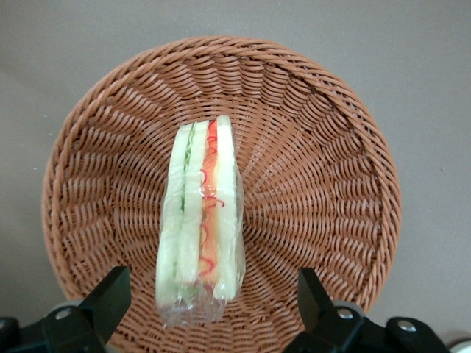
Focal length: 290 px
- Before grasping the basket at x=324, y=190, what lateral and vertical alignment move is needed? A rough figure will do.
- Right 10 centimeters; up 2 centimeters
- how far left-right is the sandwich at x=202, y=220 relative to the hand
A rough figure will do.
- Left 1 centimeter
- 8.6 centimeters forward along the gripper axis — would that still leave it short of the basket at x=324, y=190?
- Yes
